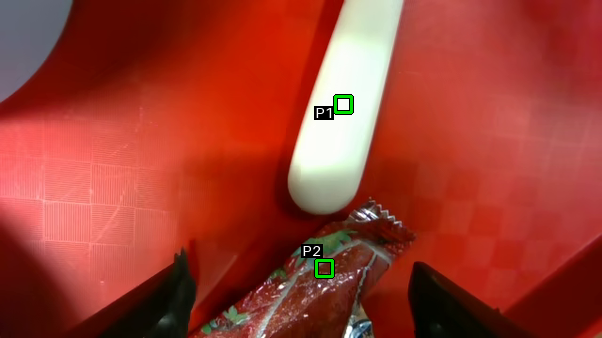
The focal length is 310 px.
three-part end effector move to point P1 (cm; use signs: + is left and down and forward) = (-1.3, -5.1, +1.4)
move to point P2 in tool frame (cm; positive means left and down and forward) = (-0.8, -0.7, -0.3)
